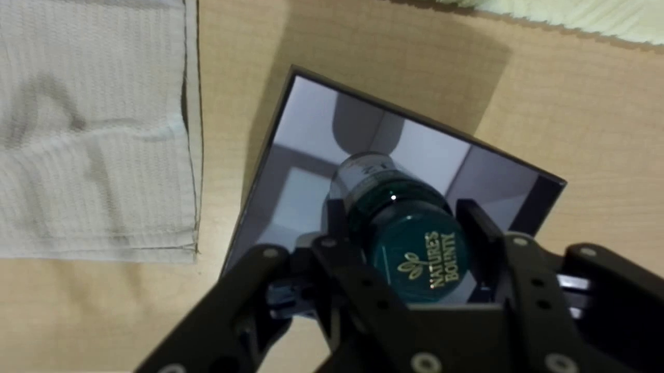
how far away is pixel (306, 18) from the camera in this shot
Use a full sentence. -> From the lens, pixel (306, 18) is about 0.256 meters away.
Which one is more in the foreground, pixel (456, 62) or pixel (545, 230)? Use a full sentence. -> Comparing pixel (456, 62) with pixel (545, 230), the nearer to the camera is pixel (456, 62).
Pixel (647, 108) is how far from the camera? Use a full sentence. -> Relative to the camera, pixel (647, 108) sits at a depth of 0.307 meters.
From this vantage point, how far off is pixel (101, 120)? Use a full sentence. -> The depth at pixel (101, 120) is 0.256 meters.
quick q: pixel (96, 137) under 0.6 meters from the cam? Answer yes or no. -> yes
